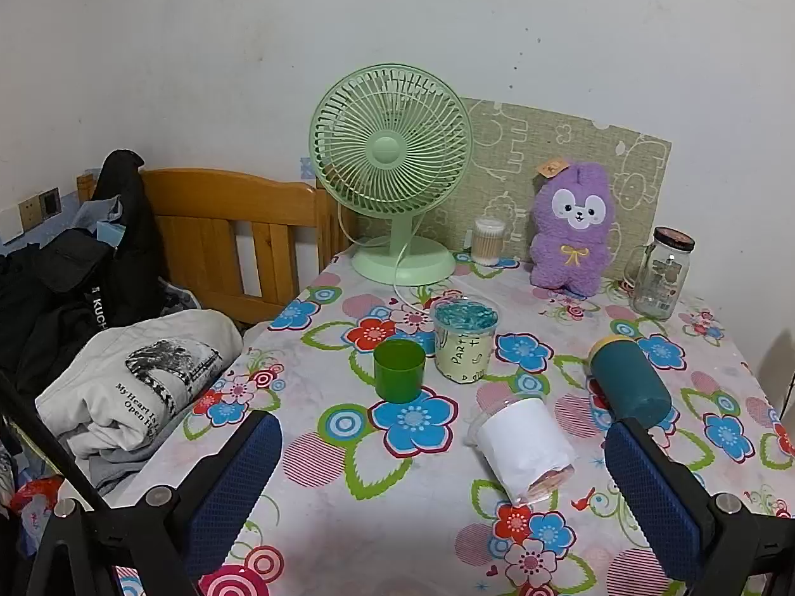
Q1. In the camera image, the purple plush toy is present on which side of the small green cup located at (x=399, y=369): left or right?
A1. Right.

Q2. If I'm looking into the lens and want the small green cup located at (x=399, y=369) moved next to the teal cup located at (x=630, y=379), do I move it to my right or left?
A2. Left.

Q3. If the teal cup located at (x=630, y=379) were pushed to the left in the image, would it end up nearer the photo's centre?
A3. Yes.

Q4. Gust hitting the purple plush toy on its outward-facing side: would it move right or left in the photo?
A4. Left.

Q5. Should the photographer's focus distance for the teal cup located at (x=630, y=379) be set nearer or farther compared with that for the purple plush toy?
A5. Nearer.

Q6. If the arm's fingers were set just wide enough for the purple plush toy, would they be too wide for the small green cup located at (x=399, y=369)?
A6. Yes.

